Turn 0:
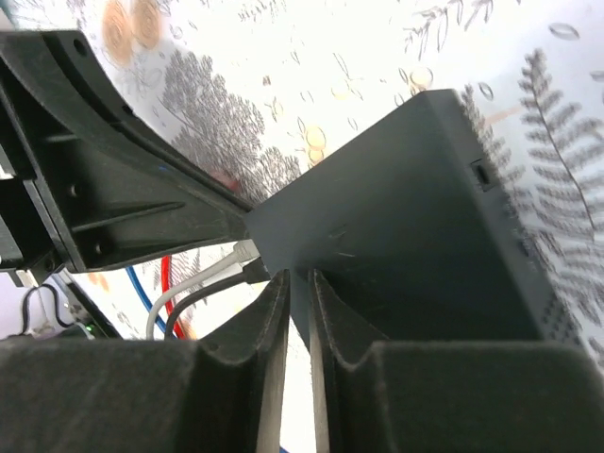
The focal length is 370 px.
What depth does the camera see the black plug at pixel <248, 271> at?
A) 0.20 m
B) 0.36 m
A
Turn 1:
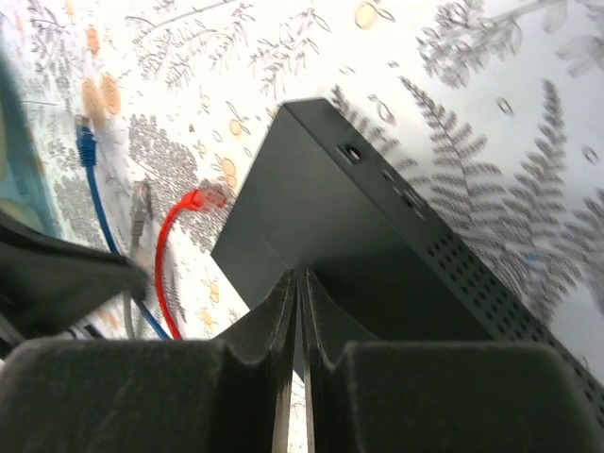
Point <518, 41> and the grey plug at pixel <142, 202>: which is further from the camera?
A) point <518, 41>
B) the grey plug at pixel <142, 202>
B
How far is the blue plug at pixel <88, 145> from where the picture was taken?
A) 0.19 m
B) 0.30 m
B
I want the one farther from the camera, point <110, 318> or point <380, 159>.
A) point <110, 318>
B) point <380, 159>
A
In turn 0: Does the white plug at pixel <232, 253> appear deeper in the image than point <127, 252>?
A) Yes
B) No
A
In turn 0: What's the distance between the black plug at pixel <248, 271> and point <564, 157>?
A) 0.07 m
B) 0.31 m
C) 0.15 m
C
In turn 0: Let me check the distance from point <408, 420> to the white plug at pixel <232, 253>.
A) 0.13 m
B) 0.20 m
B
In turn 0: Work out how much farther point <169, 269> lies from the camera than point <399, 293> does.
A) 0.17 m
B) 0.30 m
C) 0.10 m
A
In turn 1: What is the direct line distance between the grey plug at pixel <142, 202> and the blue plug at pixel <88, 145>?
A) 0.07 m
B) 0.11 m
A
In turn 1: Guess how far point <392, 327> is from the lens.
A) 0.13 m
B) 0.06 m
A
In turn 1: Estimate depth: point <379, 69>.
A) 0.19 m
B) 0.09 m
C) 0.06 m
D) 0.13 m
D
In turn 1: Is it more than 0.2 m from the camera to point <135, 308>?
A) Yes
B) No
A
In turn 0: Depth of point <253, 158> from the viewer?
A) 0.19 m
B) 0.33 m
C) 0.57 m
A
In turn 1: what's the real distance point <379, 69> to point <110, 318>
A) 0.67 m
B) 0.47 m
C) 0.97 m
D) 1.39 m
B
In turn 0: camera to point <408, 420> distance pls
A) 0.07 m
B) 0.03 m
B
